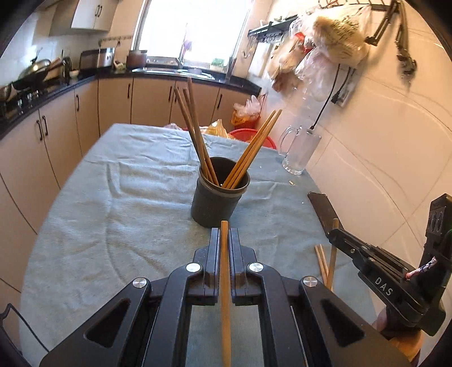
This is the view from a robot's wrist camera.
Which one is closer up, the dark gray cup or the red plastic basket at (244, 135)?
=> The dark gray cup.
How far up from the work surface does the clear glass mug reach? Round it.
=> I'd say 14 cm.
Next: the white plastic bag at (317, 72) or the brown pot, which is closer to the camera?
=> Looks like the white plastic bag.
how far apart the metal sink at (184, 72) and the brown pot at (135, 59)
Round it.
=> Close to 55 cm.
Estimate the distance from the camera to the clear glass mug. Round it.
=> The clear glass mug sits about 49 cm away.
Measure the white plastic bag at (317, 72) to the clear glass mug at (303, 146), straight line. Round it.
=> Close to 41 cm.
